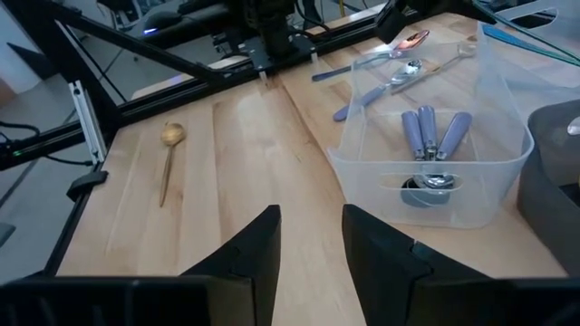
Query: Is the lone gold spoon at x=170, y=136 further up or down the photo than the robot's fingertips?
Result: Up
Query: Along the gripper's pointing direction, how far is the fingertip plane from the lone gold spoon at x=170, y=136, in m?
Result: About 0.360 m
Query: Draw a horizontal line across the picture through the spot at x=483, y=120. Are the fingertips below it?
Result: Yes
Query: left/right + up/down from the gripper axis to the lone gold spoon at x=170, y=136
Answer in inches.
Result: Left: 7.8 in, then down: 2.7 in
